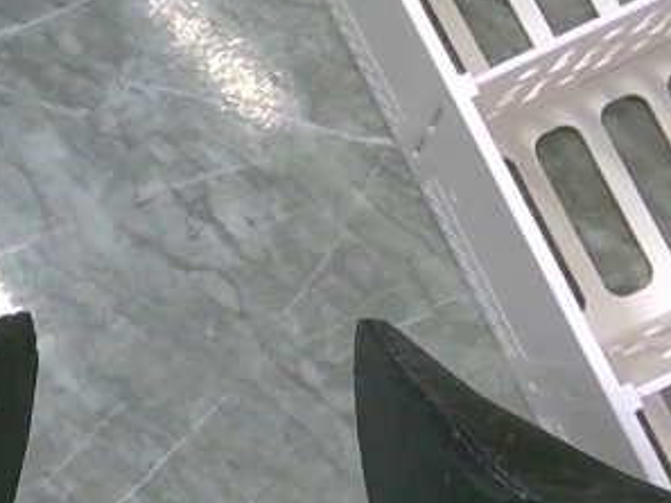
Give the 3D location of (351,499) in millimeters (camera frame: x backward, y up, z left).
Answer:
(-292, -80, -4)

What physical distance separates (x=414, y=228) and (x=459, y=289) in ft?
0.081

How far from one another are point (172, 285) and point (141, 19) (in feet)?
0.310

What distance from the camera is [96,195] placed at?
11.75 inches

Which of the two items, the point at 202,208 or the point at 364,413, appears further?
the point at 202,208

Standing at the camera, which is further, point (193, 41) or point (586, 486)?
point (193, 41)

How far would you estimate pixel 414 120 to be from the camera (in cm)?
26.4

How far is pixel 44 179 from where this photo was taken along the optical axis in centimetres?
29.8

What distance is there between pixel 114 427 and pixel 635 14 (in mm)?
202

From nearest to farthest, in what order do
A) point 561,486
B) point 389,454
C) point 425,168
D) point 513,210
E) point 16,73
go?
point 561,486
point 389,454
point 513,210
point 425,168
point 16,73

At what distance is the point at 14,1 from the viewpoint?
30.4 cm

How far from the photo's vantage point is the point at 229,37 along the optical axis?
0.304 metres

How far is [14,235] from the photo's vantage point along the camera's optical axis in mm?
297

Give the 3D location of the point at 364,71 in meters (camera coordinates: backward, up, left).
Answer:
(-0.294, 0.059, -0.009)

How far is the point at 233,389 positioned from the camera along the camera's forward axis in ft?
0.965

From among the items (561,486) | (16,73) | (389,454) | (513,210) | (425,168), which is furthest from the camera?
(16,73)

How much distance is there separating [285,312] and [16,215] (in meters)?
0.099

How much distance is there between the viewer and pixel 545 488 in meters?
0.082

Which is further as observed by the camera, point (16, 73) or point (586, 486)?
point (16, 73)

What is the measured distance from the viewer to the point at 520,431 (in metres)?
0.099

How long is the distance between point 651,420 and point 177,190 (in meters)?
0.169

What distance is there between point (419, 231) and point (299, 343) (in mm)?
54

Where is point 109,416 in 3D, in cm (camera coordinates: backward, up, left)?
(-29.2, -5.5, 7.6)
